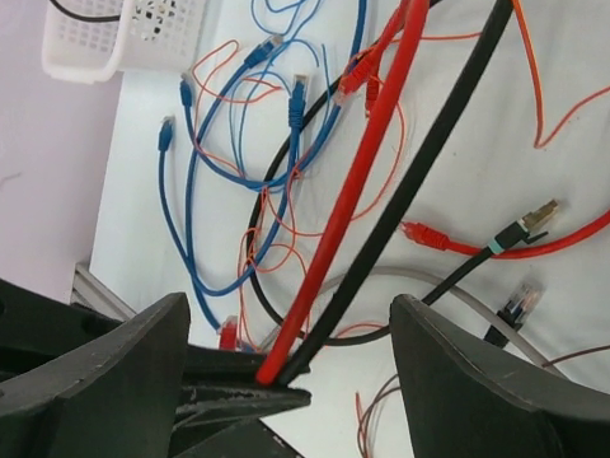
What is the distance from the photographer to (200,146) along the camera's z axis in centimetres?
54.1

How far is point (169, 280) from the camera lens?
0.57m

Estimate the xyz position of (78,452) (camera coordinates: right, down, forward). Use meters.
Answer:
(-0.034, 0.033, 0.072)

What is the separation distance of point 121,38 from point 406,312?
445 mm

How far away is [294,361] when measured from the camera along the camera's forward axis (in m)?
0.18

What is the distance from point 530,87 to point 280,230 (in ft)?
0.74

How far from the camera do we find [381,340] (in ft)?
1.15

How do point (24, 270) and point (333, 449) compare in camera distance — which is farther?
point (24, 270)

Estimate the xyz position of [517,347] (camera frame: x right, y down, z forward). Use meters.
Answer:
(0.116, 0.065, 0.271)

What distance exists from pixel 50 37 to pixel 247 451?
573 millimetres

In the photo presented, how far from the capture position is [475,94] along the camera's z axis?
31.8 centimetres

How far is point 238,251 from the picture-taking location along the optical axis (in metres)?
0.48

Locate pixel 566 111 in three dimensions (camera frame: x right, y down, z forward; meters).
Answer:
(0.144, -0.065, 0.278)

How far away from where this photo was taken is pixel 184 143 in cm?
57.2

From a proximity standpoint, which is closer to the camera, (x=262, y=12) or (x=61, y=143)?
(x=262, y=12)

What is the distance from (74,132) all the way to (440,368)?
755mm

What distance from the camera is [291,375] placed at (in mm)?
181

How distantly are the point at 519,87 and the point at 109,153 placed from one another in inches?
23.57

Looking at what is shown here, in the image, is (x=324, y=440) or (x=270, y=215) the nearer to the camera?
(x=324, y=440)

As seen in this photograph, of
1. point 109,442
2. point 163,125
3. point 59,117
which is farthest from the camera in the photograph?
point 59,117

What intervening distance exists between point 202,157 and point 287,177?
5.15 inches

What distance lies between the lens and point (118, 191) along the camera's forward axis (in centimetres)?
69.5

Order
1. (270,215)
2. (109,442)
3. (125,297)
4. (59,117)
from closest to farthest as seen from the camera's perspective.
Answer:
(109,442), (270,215), (125,297), (59,117)
